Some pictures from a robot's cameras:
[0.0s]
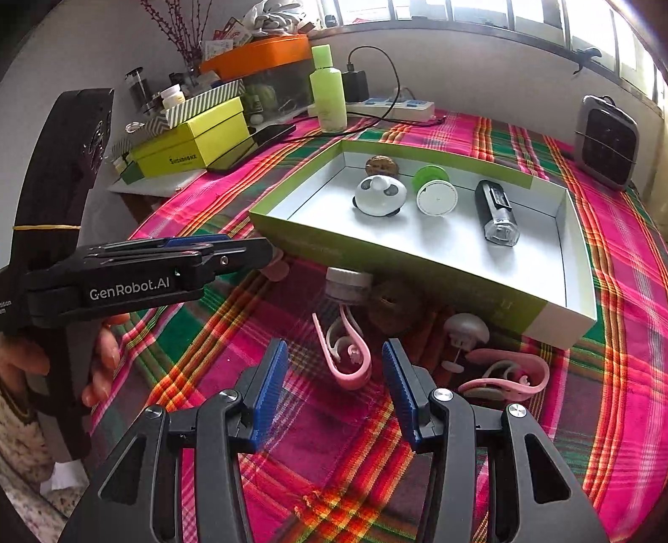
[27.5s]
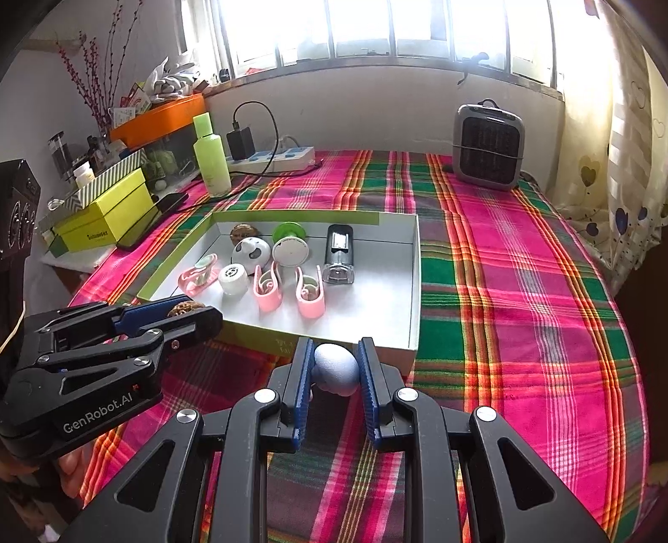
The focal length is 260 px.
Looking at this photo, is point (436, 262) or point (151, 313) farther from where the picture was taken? Point (436, 262).
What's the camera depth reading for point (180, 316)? 4.8 in.
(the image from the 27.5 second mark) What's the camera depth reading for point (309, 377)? 3.8 in.
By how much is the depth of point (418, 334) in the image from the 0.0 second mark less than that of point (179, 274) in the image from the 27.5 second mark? 4.2 in.
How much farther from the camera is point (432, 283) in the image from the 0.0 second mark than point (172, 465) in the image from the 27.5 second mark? 3.7 in.
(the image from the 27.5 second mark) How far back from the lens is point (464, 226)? 10.7 in.
